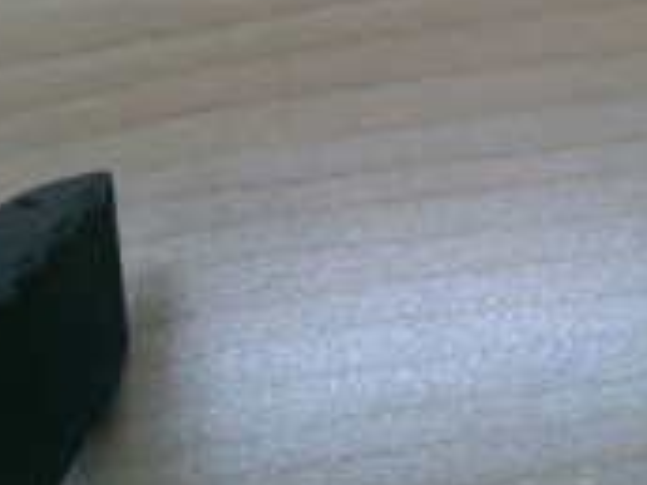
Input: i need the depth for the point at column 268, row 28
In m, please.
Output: About 0.134 meters.
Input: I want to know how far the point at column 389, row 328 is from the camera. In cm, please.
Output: About 11.3 centimeters.
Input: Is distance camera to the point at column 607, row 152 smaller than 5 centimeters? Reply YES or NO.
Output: NO.
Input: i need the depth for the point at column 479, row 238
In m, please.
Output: About 0.117 meters.
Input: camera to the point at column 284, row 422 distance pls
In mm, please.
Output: About 109 millimeters.
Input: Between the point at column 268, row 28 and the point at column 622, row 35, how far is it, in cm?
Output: About 5.9 centimeters.
